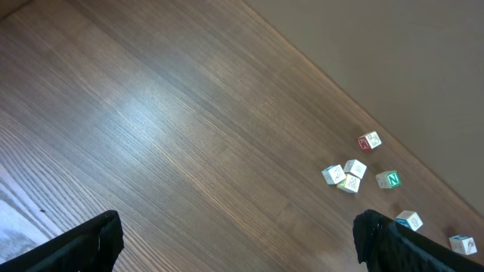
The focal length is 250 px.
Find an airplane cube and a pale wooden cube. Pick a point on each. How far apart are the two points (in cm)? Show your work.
Airplane cube: at (355, 167), depth ≈ 50.2 cm
Pale wooden cube: at (407, 218), depth ≈ 50.5 cm
Difference in the image plane ≈ 15.4 cm
Depth difference = 50.5 - 50.2 = 0.3 cm
Straight-line distance = √(difference in the image plane² + depth difference²) = √(15.4² + 0.3²) = 15.4 cm
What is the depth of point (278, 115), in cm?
52.5
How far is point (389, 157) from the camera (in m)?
0.560
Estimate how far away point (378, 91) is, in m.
0.525
